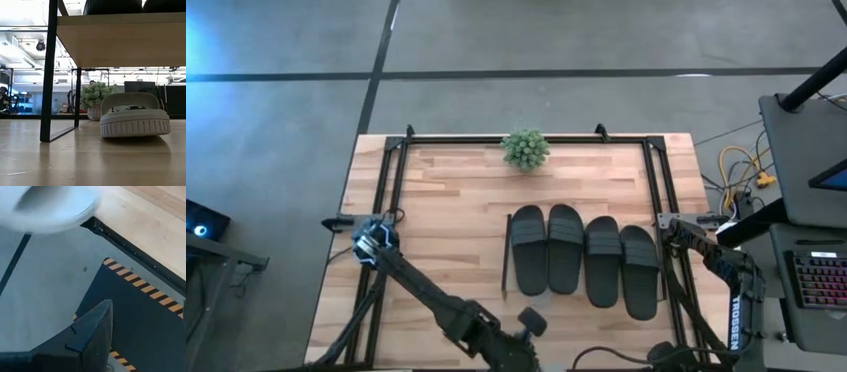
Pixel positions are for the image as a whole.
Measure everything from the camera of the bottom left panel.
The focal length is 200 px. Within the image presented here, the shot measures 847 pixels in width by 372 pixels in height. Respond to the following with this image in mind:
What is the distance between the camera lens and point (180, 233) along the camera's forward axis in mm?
283

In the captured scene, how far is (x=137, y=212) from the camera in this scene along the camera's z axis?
0.321 meters

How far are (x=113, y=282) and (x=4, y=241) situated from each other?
1.084 meters

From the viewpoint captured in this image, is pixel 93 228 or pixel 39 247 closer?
pixel 93 228

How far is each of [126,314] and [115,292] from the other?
146mm

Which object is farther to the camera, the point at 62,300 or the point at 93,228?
the point at 62,300

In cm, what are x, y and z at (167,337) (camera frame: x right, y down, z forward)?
(40.4, 31.8, 105.8)

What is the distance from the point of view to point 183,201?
28.0 centimetres

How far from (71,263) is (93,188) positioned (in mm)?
1082

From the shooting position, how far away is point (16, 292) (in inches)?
68.53

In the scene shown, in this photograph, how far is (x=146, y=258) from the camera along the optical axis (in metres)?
0.314

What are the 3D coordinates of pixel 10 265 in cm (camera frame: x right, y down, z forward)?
(-64.1, -11.3, 178.7)

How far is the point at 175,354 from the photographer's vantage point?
3.405 ft

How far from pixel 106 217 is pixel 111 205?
0.023 metres

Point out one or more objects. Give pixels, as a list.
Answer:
- held slide [28,196]

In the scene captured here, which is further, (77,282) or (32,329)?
(32,329)

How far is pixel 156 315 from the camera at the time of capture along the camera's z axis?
109.5 centimetres

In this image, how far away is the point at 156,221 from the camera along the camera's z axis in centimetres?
30.4
